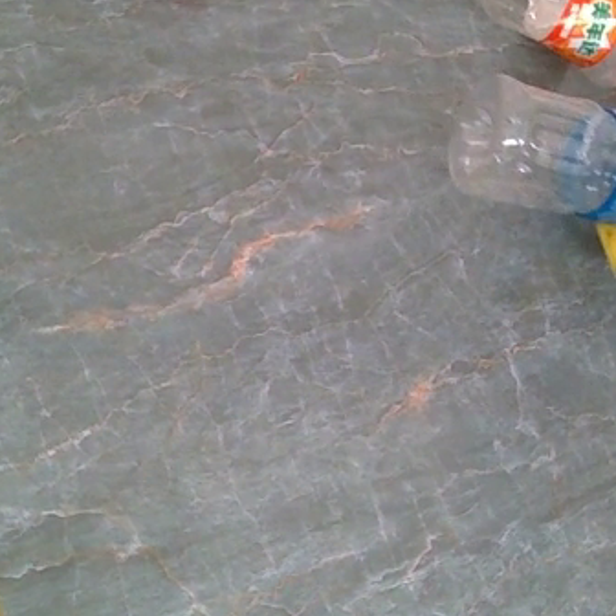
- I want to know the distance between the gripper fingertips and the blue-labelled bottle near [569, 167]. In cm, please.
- Approximately 31.3 centimetres.
